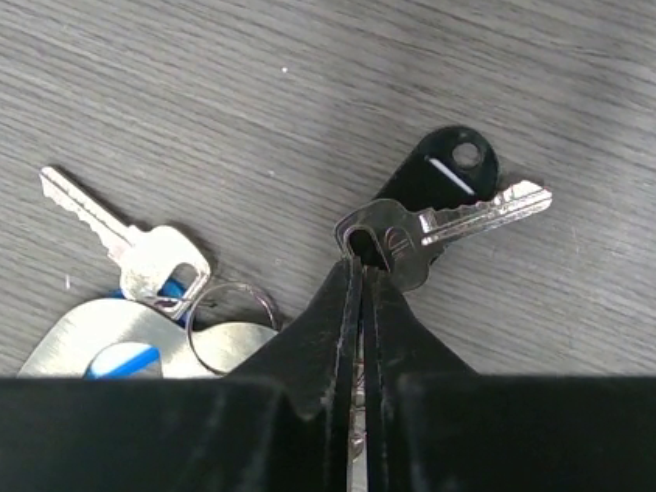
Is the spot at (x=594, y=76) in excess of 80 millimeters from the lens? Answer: yes
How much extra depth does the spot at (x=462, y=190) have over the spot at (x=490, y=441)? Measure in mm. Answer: roughly 113 millimeters
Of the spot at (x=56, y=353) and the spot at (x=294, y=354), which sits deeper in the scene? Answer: the spot at (x=56, y=353)
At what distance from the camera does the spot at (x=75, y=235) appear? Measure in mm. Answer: roughly 170 millimeters
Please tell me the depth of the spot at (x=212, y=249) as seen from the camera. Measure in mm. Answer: roughly 164 millimeters
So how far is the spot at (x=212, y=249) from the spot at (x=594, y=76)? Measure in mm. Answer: roughly 105 millimeters
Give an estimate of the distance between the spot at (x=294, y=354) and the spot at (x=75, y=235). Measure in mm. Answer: roughly 102 millimeters
